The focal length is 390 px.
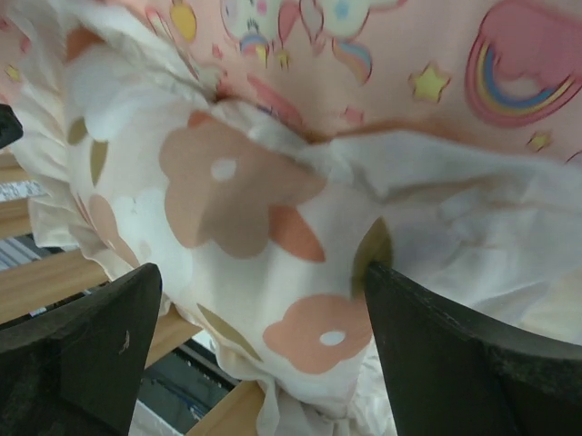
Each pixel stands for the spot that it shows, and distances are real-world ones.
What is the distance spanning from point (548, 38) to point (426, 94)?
32mm

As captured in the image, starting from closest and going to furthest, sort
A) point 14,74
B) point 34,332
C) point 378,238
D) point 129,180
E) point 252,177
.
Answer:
point 34,332, point 378,238, point 252,177, point 129,180, point 14,74

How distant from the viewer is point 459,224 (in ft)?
0.44

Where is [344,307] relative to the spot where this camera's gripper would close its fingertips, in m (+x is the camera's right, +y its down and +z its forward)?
(0.031, 0.015, 0.005)

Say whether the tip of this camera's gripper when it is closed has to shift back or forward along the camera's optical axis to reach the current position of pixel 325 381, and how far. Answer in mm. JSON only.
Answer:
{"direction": "forward", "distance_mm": 29}

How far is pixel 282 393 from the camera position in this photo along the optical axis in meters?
0.20

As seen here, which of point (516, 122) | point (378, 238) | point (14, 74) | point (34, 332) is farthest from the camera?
point (14, 74)

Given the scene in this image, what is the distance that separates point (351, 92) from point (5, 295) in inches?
8.44

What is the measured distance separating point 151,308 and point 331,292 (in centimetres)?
6.6

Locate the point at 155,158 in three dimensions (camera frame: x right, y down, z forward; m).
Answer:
(-0.065, -0.028, 0.183)

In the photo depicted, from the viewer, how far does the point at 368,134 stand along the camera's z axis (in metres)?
0.14

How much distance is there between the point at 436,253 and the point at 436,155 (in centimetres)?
3.4

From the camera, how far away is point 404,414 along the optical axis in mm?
110

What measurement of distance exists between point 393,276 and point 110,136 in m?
0.15

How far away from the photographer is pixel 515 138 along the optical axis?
0.12 meters

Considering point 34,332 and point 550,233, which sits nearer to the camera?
point 34,332

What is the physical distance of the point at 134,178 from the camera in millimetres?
187

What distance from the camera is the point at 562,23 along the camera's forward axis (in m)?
0.11

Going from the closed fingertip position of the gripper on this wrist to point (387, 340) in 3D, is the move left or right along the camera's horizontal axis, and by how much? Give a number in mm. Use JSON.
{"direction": "right", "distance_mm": 41}

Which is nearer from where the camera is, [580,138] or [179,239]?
[580,138]

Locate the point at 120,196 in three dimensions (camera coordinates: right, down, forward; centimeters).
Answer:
(-8.6, -1.1, 19.3)

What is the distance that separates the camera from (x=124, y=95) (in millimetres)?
196

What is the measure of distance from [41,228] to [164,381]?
33.5 centimetres

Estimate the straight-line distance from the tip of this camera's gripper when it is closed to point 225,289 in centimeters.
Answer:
3.0

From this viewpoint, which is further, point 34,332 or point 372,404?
point 372,404

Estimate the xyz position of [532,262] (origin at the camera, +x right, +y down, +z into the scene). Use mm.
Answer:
(81, 15, 136)

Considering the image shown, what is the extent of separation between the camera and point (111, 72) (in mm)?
203
